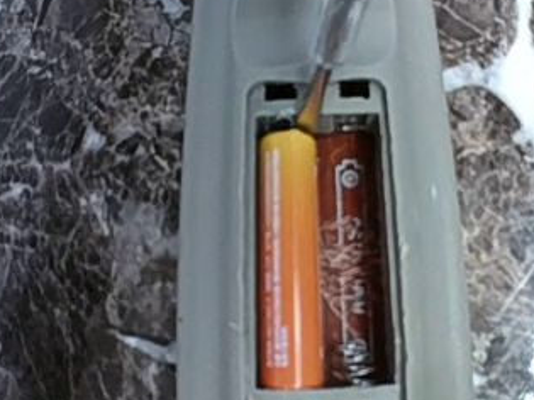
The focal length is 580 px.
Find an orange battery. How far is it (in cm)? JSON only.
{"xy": [290, 307], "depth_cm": 8.7}
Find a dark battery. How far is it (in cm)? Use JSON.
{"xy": [351, 214], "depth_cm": 9.7}
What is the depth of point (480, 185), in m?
0.115
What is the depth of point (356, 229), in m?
0.096
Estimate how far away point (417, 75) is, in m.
0.101
